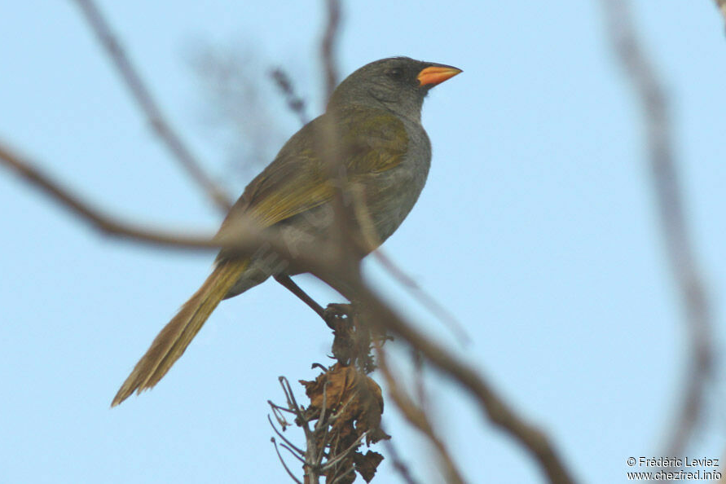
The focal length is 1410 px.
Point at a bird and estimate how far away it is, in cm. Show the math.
Location: (312, 191)
Edges: (112, 404), (442, 64)
Span in pixels = √((442 − 112)² + (404 − 64)²) = 474 px
True span ≈ 18.5 cm
Depth = focal length × true span / span in pixels = 1410 × 18.5 / 474 = 55.0 cm
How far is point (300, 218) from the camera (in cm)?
51.5
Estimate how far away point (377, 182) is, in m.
0.553
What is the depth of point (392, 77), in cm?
65.4
